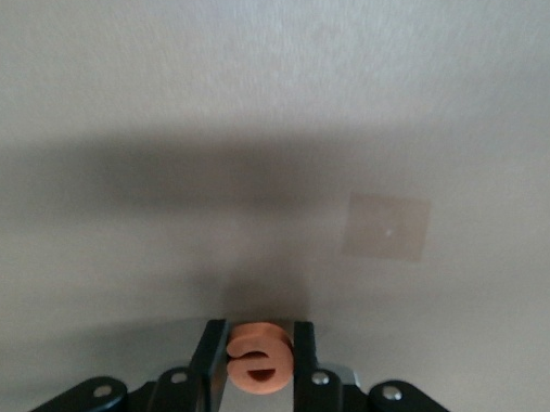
Distance from camera: which is greater, point column 384, row 167 or point column 80, row 386?
Point column 384, row 167
What's the depth to point column 443, row 214? Answer in centimetres.
Around 15 centimeters
Is distance camera to point column 226, row 274 smaller than 40 centimeters? Return a boolean.
True
How far does point column 226, row 274 sit from point column 80, row 386? Answer in centimetres.
Around 6 centimeters
If I'm looking through this camera, how far away is point column 18, row 360? Answer in centimetres.
Around 17 centimeters
distance camera point column 177, row 77
Answer in centimetres.
Around 14 centimeters
If you stretched a string from point column 443, row 214 straight to point column 361, row 184, how long would it be? Answer in centimetres.
Around 3 centimeters
